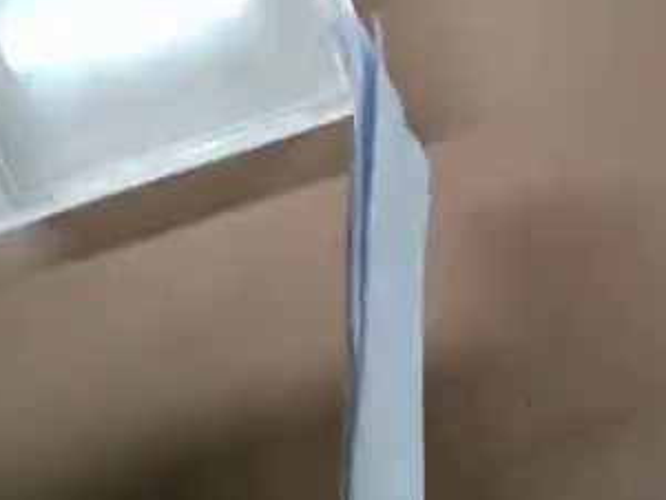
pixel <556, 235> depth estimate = 52cm
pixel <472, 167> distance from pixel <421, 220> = 36cm
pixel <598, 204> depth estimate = 52cm
